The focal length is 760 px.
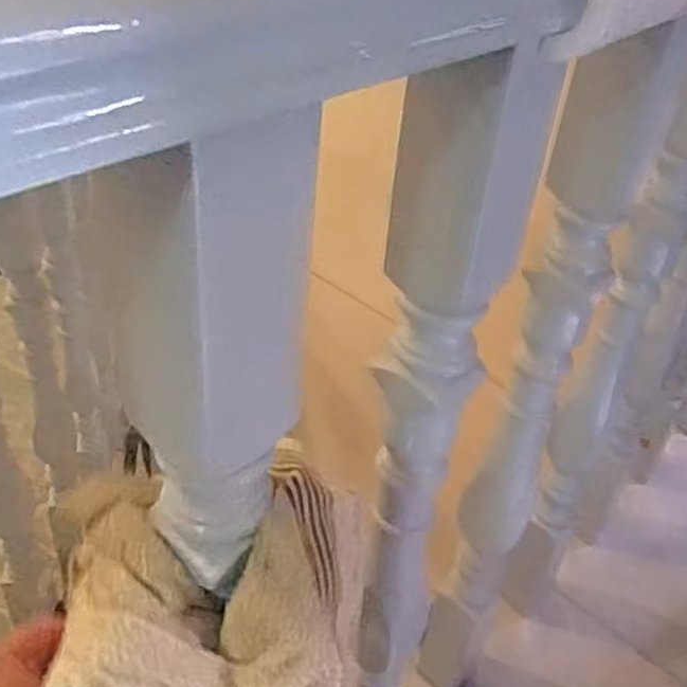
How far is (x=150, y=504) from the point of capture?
37.5 cm

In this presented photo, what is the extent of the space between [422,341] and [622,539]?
76.7 centimetres

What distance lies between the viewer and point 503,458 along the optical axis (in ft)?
2.25

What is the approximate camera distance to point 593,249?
0.56m

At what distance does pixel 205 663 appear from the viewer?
33.9cm

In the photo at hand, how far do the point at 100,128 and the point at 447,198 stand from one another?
222mm

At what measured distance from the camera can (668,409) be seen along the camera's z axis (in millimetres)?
1072

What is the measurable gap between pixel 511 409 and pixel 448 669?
0.44 m

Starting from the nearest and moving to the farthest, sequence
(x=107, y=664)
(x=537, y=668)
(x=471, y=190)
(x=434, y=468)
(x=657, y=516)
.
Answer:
1. (x=107, y=664)
2. (x=471, y=190)
3. (x=434, y=468)
4. (x=537, y=668)
5. (x=657, y=516)

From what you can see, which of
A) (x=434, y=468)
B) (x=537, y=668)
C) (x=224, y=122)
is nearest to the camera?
(x=224, y=122)

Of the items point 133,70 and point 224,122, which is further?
point 224,122

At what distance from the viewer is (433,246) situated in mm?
398

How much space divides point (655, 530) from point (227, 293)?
1007mm

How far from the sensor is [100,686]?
1.043 ft

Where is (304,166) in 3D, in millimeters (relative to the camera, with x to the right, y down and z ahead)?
(-13, -61, 260)

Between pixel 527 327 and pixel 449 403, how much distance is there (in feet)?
0.51

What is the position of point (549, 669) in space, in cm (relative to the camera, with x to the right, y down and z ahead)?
(26.9, 42.5, 98.2)

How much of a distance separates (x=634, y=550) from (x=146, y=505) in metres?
0.89

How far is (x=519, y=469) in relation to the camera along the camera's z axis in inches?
27.12

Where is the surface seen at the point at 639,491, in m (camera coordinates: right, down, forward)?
(0.456, 0.228, 1.160)

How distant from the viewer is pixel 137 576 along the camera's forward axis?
13.79 inches

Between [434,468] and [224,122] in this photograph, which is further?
[434,468]

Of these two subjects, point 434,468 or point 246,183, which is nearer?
point 246,183
